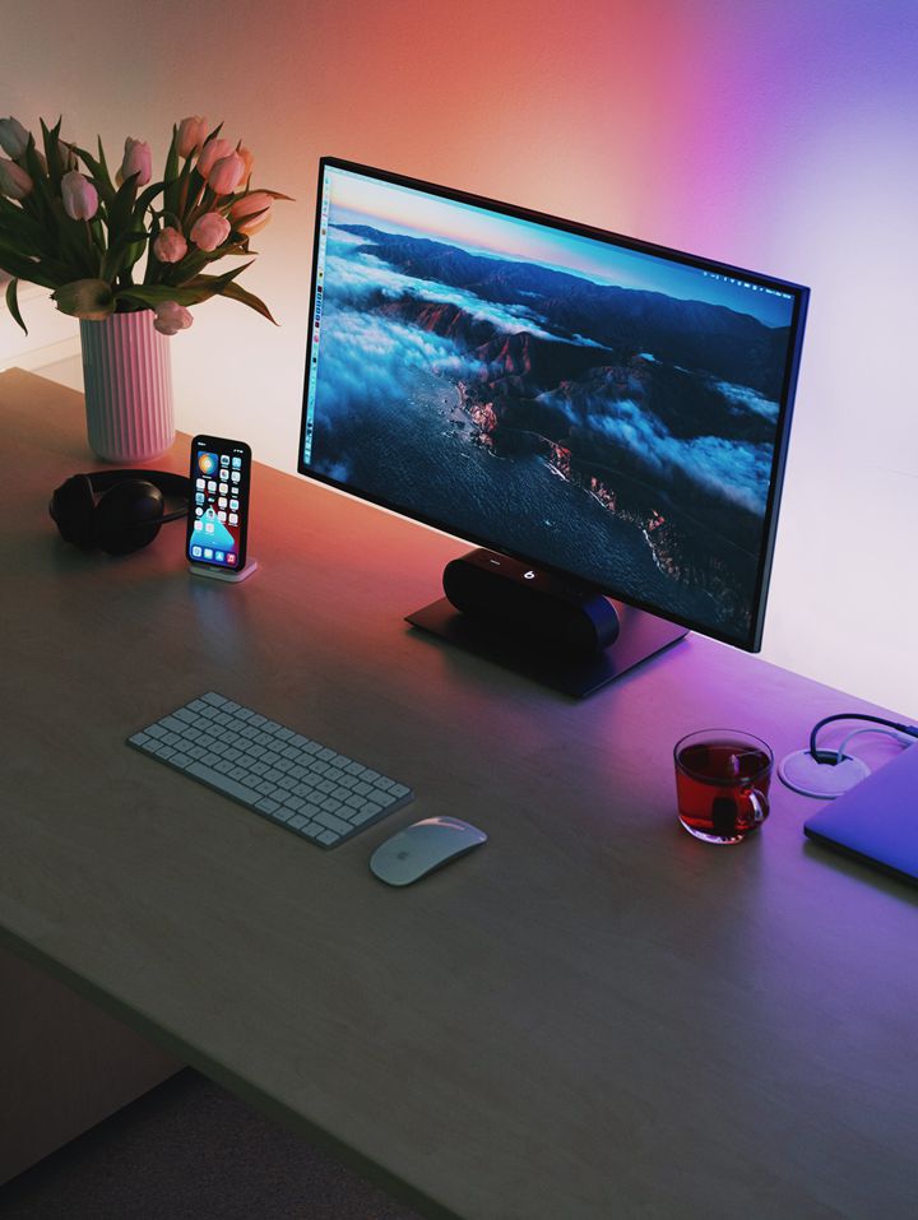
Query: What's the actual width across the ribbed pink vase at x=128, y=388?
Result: 10 cm
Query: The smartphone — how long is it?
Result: 14 cm
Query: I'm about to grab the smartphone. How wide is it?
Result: 6 cm
